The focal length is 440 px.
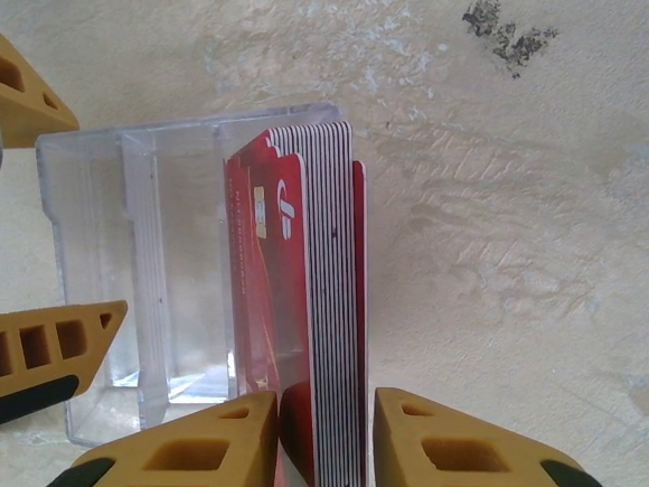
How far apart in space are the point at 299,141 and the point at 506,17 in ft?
0.386

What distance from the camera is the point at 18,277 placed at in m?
0.198

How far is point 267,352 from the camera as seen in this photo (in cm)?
10.7

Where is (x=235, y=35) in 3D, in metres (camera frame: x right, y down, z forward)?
(-0.034, -0.080, 0.170)

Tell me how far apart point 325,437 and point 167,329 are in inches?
4.81

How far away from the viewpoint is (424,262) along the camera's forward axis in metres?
0.167

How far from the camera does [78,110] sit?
0.184 m

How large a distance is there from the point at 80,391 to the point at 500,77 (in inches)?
6.63

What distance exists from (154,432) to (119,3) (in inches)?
6.84

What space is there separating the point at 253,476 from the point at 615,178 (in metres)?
0.153

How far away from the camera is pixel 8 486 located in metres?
0.211

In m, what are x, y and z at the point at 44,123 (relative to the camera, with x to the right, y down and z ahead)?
(-0.097, -0.042, 0.152)

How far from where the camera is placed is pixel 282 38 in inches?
6.59

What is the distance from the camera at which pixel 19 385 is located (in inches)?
4.20

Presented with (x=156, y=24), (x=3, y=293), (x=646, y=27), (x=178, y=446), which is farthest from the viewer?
(x=3, y=293)

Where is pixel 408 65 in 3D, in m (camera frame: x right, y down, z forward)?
(0.031, -0.065, 0.161)

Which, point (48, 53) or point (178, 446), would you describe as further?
point (48, 53)

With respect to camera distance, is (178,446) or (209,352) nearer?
(178,446)

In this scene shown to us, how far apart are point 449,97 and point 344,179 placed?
9.9 cm

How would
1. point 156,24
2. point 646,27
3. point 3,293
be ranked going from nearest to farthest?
point 646,27 → point 156,24 → point 3,293

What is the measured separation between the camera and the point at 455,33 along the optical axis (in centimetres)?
15.7

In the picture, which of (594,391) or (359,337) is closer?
(359,337)

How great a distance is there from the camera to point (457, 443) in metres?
0.071
